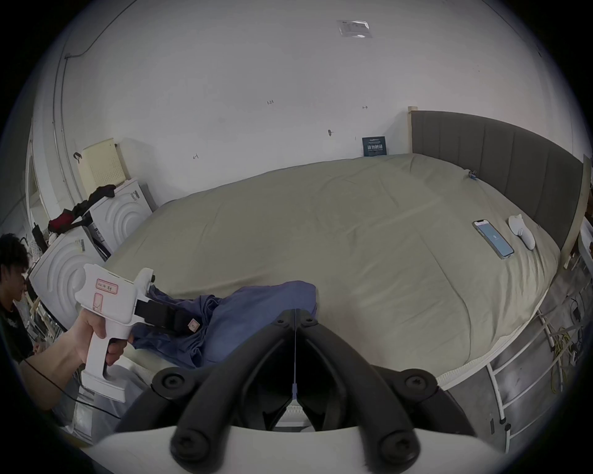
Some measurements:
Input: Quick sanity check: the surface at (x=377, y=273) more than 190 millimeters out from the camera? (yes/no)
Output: Yes
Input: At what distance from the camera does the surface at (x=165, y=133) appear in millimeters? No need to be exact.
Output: 951 millimeters
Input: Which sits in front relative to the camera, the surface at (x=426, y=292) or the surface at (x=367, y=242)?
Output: The surface at (x=426, y=292)
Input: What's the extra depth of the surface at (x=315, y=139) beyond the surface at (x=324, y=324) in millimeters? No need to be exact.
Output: 805 millimeters
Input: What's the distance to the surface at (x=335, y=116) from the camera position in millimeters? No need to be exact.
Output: 954 millimeters
